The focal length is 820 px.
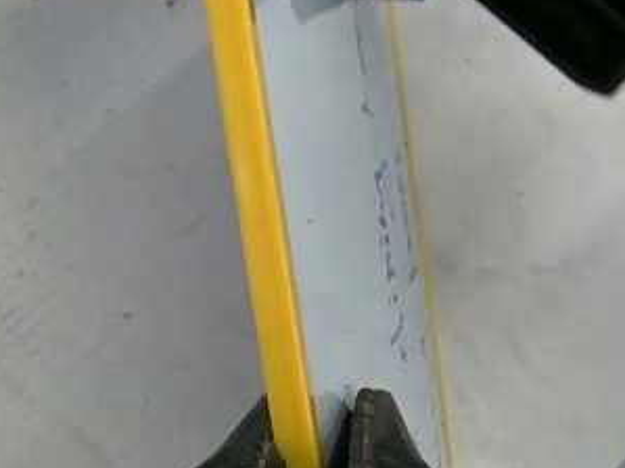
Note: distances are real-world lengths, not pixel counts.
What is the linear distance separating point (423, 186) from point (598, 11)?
14.4cm

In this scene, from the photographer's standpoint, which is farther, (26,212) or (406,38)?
(406,38)

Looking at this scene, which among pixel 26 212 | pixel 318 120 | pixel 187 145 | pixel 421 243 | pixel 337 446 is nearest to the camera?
pixel 337 446

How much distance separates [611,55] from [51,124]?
16.3 cm

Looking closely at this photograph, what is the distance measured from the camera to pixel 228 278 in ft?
0.923

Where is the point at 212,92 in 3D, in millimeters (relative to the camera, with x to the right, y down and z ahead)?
(-33, -46, 282)

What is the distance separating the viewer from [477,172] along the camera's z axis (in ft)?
1.090

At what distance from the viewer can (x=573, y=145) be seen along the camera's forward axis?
1.172 feet

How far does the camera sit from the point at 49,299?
254mm

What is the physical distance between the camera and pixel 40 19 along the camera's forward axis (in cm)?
25.8

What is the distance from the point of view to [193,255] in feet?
0.906

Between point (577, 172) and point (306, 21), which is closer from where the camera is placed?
point (306, 21)

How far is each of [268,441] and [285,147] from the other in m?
0.044

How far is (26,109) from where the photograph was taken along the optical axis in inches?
10.02

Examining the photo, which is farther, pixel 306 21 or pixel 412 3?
pixel 412 3

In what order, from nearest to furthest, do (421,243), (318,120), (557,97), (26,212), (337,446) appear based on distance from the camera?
(337,446)
(318,120)
(26,212)
(421,243)
(557,97)

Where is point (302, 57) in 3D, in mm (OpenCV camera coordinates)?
(-2, -31, 149)

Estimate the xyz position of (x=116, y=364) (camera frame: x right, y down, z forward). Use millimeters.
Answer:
(-62, 42, 262)

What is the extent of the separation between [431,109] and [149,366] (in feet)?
0.477

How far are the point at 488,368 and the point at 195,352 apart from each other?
126 millimetres

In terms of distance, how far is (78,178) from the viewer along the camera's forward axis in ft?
0.855

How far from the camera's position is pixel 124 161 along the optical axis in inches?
10.53

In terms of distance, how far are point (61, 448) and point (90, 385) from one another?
2.1cm
